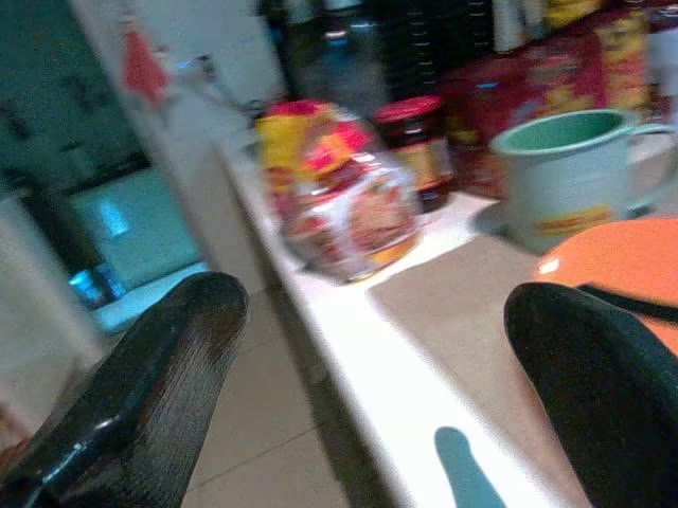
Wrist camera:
Input: Is point (297,285) farther from the camera than point (394,420), or is it the other way around?
Output: Point (297,285).
Input: Is point (608,21) farther from the camera than point (358,307), or is it the other way around?
Output: Point (608,21).
Input: From this vantage point, how far off is point (600,31), in millimeters? Roughly is fine.
Output: Roughly 372 mm.
Input: Report the point-to-point distance between point (358,307) and point (323,195). Measure in millimeters. Roughly is fine.
Output: Roughly 90 mm.
Input: Please report the distance between the lens and point (323,195). Measure in millimeters. Roughly is fine.
Output: Roughly 335 mm.
Input: please estimate depth for point (395,266)
Measure in millimeters. Roughly is fine.
Output: Roughly 360 mm.
